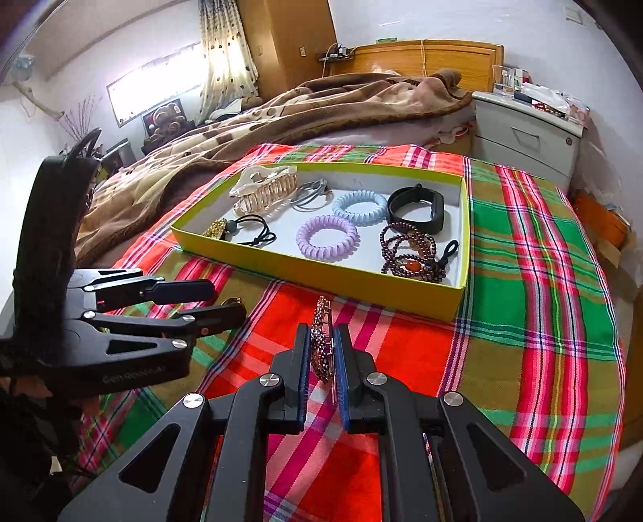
**Question:** How far off is the spot at (178, 339) from whoever took this picture? Use meters. Number only.
**Answer:** 0.106

**Question:** From the spot at (451, 102), how far is the spot at (154, 166)? Use meters. Number only.
**Answer:** 1.268

**Question:** what's the gap in depth from the spot at (463, 230) to the spot at (474, 218)
Use meters. Number only.
**Answer:** 0.048

**Question:** Camera distance of the spot at (154, 166)? Use meters. Number only.
**Answer:** 0.913

**Question:** Okay, how far behind the spot at (439, 238) does the spot at (186, 275) sit? Use meters. Number only.
**Answer:** 0.029

